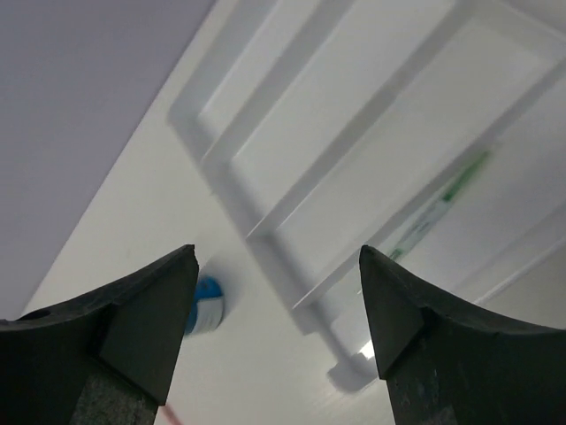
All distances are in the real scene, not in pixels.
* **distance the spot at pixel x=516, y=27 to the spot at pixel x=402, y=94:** 85 mm.
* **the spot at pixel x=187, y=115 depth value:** 423 mm.
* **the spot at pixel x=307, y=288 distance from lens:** 318 mm.
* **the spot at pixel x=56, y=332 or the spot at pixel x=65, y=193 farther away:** The spot at pixel x=65, y=193.
